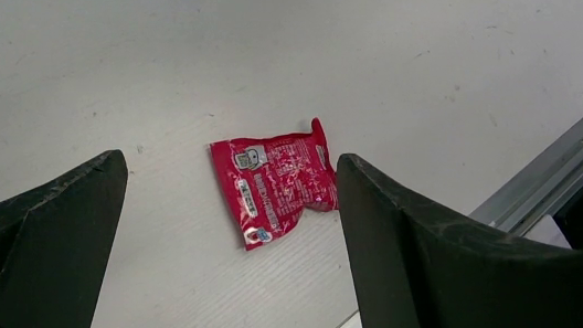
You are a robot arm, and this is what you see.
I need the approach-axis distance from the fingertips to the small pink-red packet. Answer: 101 millimetres.
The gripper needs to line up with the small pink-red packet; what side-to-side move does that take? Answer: 26 millimetres to the right.
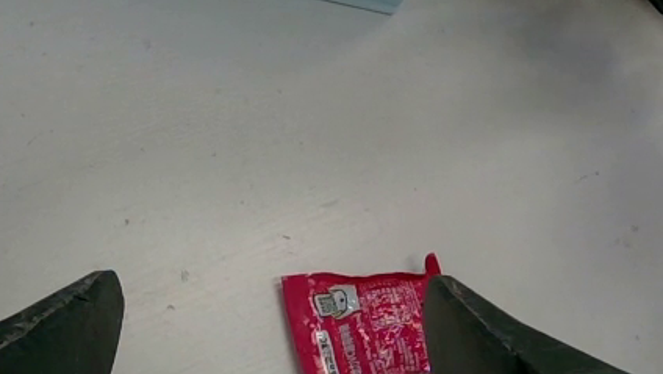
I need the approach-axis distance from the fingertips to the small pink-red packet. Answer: 94 millimetres.
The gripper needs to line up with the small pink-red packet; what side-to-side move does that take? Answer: 43 millimetres to the right.
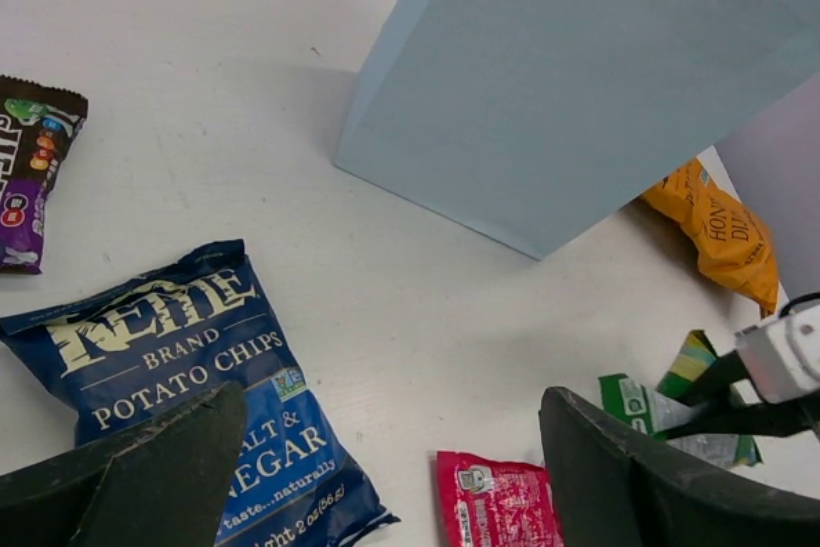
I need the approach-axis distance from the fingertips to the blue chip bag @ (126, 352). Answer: 84 millimetres.
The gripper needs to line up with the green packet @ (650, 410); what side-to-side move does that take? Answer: 181 millimetres to the right.
